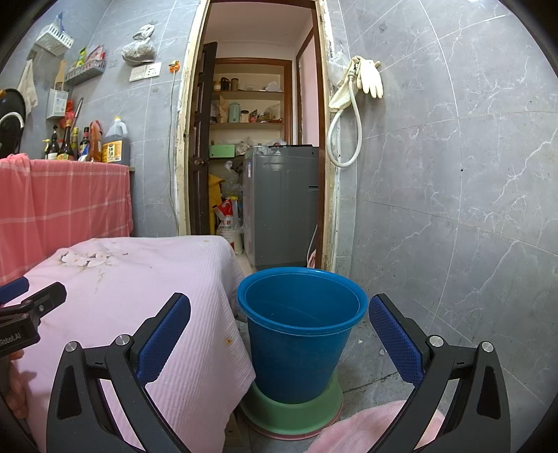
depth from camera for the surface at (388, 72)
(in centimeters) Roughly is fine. 60 cm
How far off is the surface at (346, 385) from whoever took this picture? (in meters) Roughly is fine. 0.57 m
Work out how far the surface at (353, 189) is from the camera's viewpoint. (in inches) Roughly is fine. 39 in
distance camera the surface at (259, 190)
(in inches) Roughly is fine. 51 in
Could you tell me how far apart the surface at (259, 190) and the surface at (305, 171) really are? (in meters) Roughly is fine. 0.32 m
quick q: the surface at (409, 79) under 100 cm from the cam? yes
